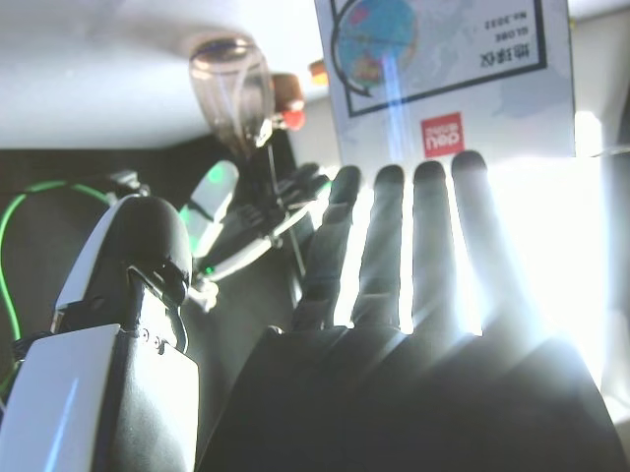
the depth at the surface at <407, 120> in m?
0.223m.

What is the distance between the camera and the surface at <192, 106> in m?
0.530m.

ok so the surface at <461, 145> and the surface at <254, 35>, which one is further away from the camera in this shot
The surface at <254, 35>.

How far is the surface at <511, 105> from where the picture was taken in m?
0.197m.

